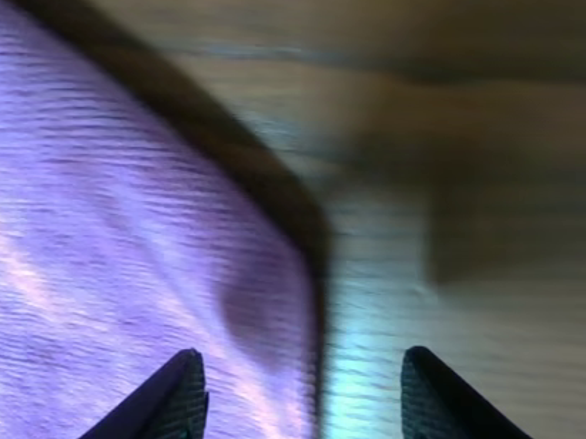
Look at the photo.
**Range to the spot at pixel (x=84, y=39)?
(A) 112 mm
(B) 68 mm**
(A) 112 mm

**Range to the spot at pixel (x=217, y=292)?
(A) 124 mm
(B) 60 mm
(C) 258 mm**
(A) 124 mm

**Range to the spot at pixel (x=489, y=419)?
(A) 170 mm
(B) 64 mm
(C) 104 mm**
(B) 64 mm

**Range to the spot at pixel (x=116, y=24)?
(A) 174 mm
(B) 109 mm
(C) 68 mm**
(B) 109 mm

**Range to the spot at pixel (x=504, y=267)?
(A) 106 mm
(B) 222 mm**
(A) 106 mm

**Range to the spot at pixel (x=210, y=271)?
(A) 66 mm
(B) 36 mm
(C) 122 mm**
(C) 122 mm

